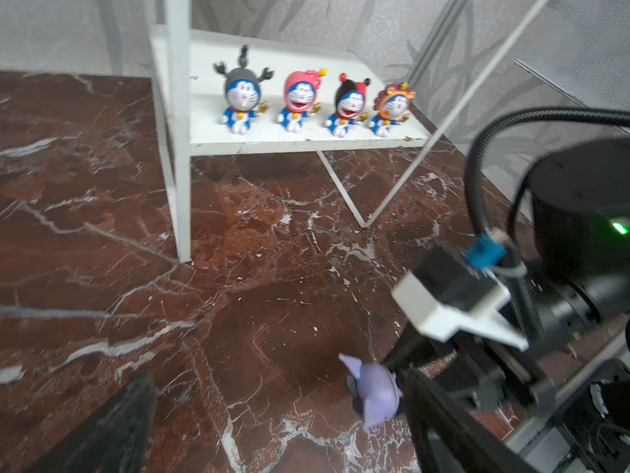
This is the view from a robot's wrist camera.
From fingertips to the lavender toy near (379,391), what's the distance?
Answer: Around 0.154 m to the lavender toy near (379,391).
